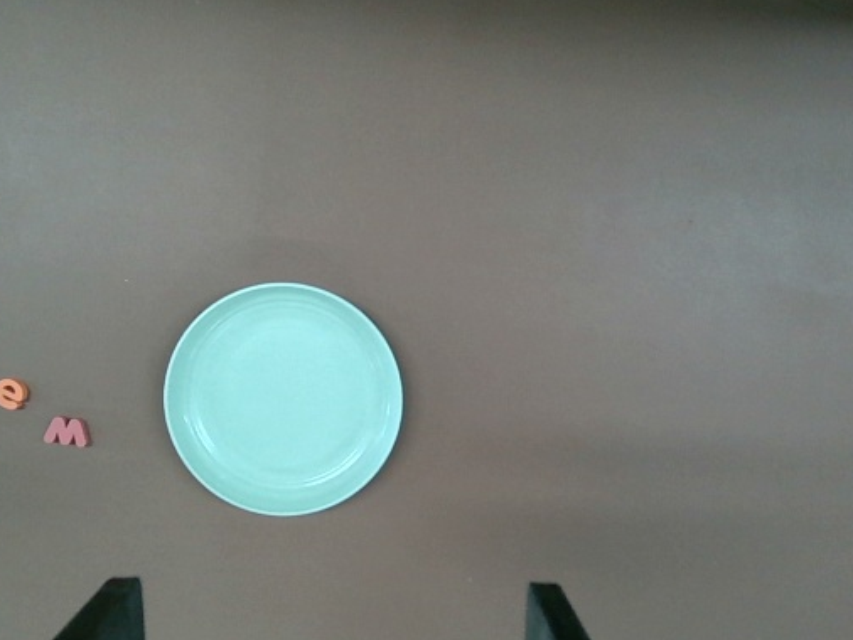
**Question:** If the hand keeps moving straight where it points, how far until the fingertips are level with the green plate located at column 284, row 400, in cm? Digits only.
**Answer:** 40.5

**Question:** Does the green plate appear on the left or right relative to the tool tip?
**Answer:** left

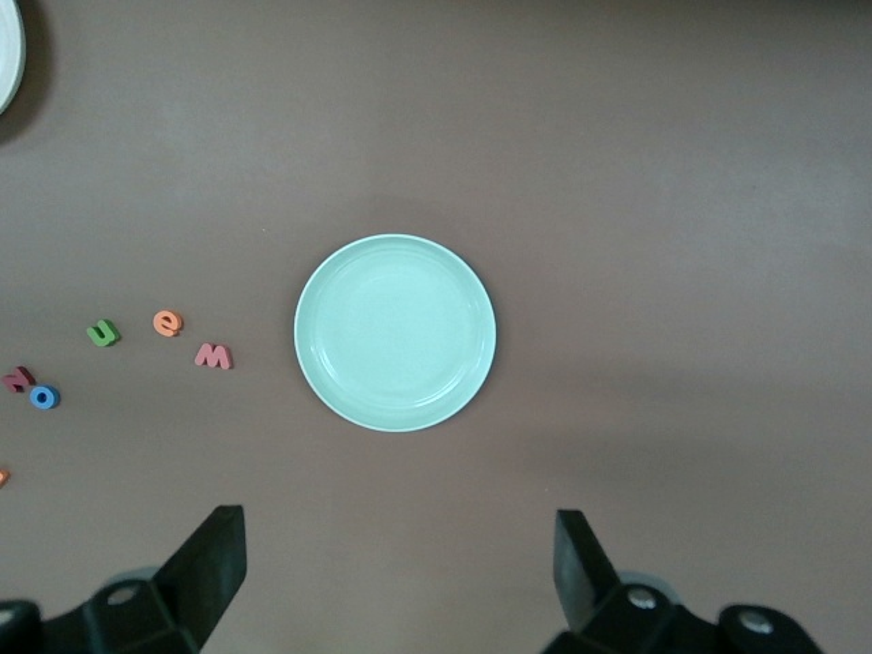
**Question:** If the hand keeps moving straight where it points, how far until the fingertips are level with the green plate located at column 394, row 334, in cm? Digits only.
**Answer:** 38.1

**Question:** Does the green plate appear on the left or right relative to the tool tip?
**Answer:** left

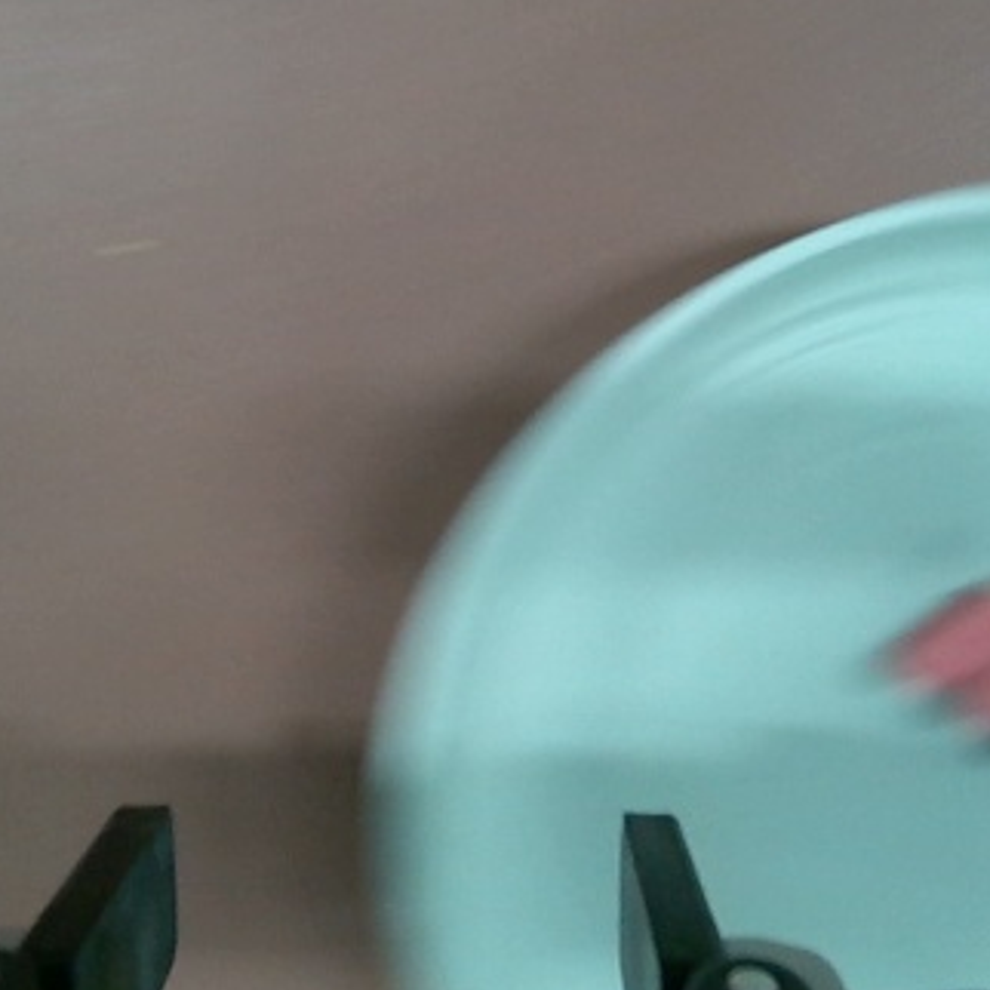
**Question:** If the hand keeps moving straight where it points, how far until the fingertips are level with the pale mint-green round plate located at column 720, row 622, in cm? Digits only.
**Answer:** 4.4

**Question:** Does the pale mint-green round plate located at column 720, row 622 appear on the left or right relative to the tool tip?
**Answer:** right

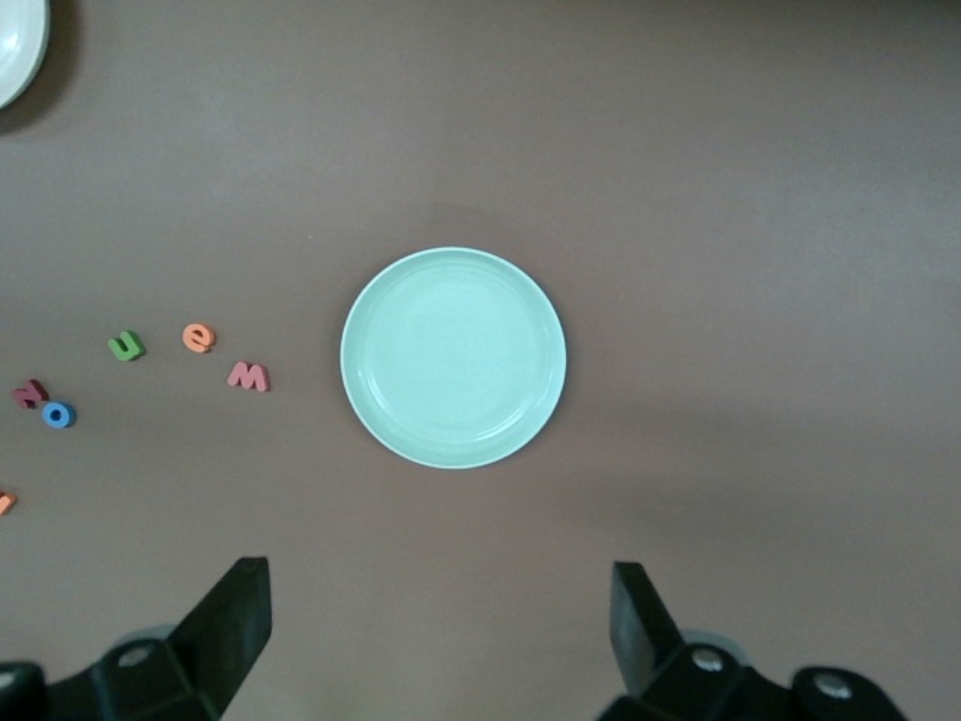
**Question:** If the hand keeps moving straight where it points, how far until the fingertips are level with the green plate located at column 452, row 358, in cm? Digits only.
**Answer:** 37.4

